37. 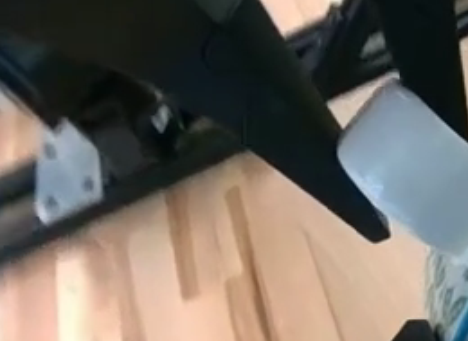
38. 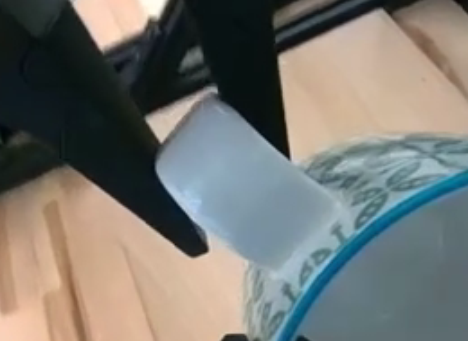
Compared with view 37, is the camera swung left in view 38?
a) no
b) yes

a)

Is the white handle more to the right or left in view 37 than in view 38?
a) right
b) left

a)

